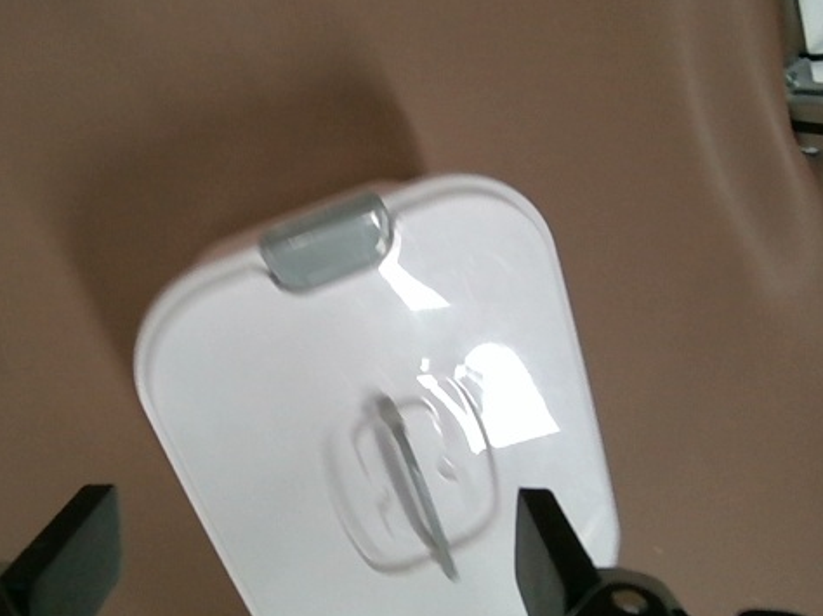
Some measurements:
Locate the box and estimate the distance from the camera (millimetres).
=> (252, 370), 348 millimeters
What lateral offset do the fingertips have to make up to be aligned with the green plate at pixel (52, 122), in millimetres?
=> No green plate in view, so I can't say.
